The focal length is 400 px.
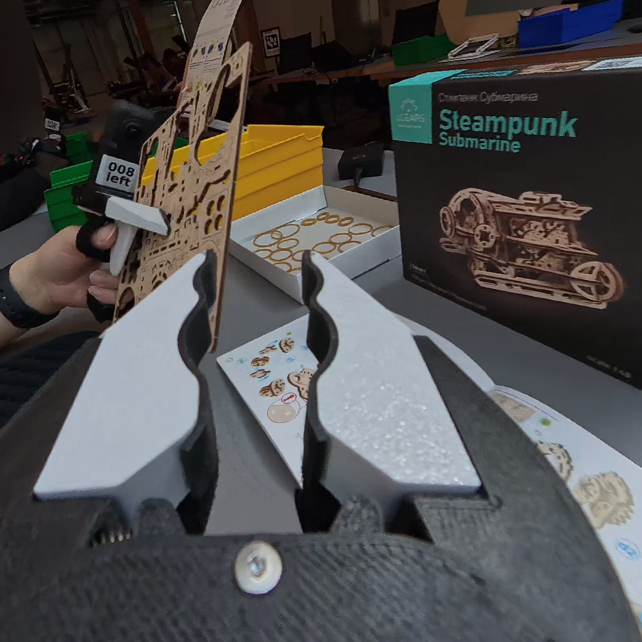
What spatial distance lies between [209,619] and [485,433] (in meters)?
0.053

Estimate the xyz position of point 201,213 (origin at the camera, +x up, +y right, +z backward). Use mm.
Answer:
(64, -72, -225)

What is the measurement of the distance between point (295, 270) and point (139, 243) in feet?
0.600

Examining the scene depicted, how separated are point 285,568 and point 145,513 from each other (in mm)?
22

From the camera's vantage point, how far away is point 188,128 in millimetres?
266

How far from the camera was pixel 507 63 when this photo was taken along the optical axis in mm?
1559

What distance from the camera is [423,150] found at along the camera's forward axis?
0.299m

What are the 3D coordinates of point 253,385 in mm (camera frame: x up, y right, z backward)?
(-46, -53, -295)

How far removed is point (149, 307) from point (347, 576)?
0.243 ft

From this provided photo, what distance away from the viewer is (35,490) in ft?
0.194

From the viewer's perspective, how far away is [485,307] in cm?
33.1

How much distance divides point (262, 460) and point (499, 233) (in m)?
0.215

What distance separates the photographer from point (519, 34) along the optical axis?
5.642 feet

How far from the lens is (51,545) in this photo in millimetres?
54

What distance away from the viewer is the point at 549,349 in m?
0.302

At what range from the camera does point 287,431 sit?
9.99 inches

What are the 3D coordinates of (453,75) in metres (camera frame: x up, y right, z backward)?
(0.166, 0.086, -0.271)

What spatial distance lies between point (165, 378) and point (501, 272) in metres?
0.274
